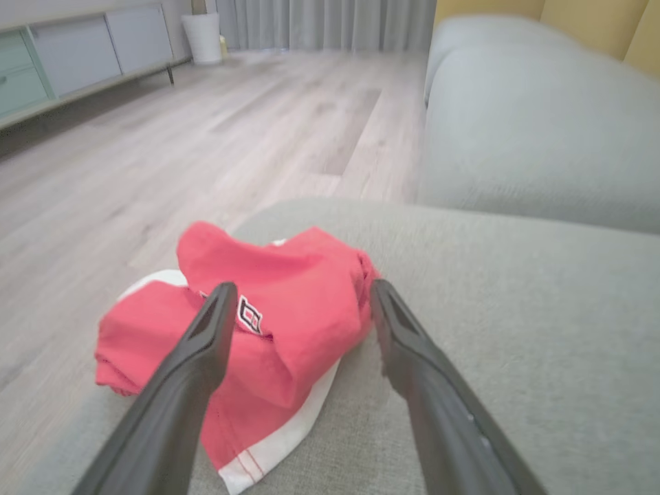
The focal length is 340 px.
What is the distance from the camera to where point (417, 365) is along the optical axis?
7.7 centimetres

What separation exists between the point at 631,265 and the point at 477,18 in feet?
7.18

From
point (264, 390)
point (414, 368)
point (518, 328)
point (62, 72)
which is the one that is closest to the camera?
point (414, 368)

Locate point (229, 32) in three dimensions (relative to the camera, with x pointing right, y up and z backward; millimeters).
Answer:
(-1044, 2233, -3454)

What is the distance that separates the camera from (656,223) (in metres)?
0.44

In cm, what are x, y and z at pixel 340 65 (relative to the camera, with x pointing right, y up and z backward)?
(8.2, 146.9, -277.3)

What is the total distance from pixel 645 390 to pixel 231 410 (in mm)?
227

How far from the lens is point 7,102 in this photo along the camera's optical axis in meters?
1.35

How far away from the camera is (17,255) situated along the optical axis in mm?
889

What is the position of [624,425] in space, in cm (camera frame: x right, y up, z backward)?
(15.2, -9.2, -17.4)

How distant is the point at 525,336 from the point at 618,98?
69.5 centimetres

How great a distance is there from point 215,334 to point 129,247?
1.00 metres

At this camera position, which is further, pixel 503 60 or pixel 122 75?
pixel 122 75

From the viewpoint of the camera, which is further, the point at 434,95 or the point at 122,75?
the point at 122,75

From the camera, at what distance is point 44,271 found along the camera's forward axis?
83.5 cm

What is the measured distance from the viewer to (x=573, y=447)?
0.544 ft

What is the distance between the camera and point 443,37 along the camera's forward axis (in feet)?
5.56

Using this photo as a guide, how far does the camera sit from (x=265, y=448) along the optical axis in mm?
161

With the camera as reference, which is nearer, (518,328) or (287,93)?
(518,328)

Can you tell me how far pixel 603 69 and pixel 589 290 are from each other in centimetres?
92.0

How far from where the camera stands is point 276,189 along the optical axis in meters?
1.17

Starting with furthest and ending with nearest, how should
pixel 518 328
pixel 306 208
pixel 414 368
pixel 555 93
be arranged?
1. pixel 555 93
2. pixel 306 208
3. pixel 518 328
4. pixel 414 368

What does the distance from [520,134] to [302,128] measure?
121.3 cm
